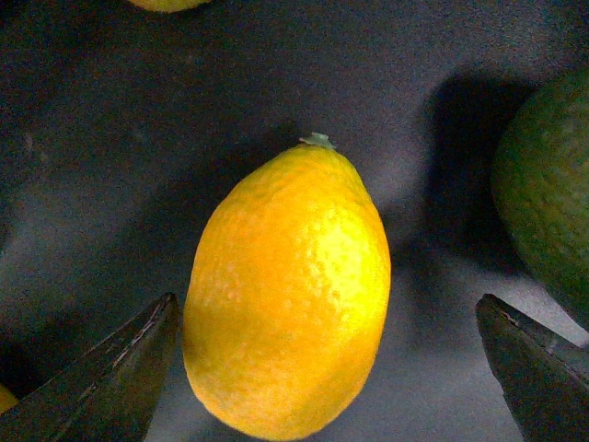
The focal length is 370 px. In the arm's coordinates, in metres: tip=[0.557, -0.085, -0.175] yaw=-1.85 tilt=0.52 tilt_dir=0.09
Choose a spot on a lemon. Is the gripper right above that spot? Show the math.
Lemon: at (287, 294)
Where the gripper would land: (323, 307)
Error right in the picture ≈ -0.005 m
Error up in the picture ≈ 0.008 m
Picture right, in the arm's axes = (cos(yaw), sin(yaw)) = (cos(-1.85), sin(-1.85)) = (-0.276, -0.961)
Picture up, in the arm's axes = (-sin(yaw), cos(yaw)) = (0.961, -0.276)
Move = error right × picture right + error up × picture up = -0.005 × (-0.276, -0.961) + 0.008 × (0.961, -0.276) = (0.009, 0.003) m
Goal = tip + move = (0.557, -0.085) + (0.009, 0.003) = (0.566, -0.082) m
Distance to move = √(0.009² + 0.003²) = 0.009 m
Lined up (within 0.02 m)? 0.009 < 0.02, so yes
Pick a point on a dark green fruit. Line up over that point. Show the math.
Dark green fruit: at (547, 203)
Where the gripper would land: (323, 307)
Error right in the picture ≈ 0.051 m
Error up in the picture ≈ 0.028 m
Picture right, in the arm's axes = (cos(yaw), sin(yaw)) = (cos(-1.85), sin(-1.85)) = (-0.276, -0.961)
Picture up, in the arm's axes = (-sin(yaw), cos(yaw)) = (0.961, -0.276)
Move = error right × picture right + error up × picture up = 0.051 × (-0.276, -0.961) + 0.028 × (0.961, -0.276) = (0.013, -0.057) m
Goal = tip + move = (0.557, -0.085) + (0.013, -0.057) = (0.570, -0.142) m
Distance to move = √(0.013² + (-0.057)²) = 0.058 m
Already lined up (within 0.02 m)? 0.058 ≥ 0.02, so no
